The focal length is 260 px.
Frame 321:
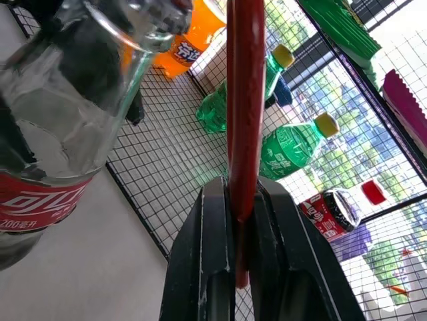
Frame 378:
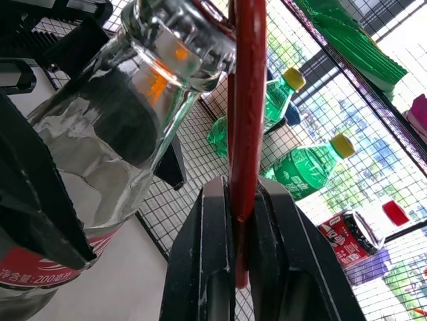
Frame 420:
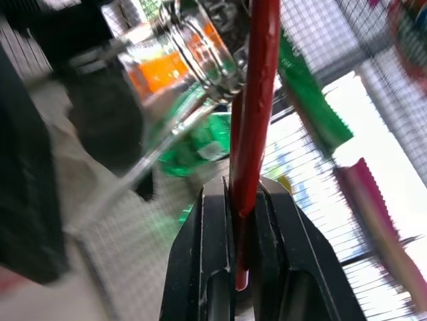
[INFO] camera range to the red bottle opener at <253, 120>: 6 cm
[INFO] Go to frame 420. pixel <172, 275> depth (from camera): 6 cm
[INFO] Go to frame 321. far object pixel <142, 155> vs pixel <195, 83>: pixel <195, 83>
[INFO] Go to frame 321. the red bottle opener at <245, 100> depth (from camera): 6 cm
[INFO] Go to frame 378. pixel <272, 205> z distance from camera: 7 cm
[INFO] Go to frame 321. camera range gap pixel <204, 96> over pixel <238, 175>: 38 cm
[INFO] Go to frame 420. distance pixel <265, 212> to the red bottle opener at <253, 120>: 3 cm
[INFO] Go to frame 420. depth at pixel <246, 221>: 7 cm
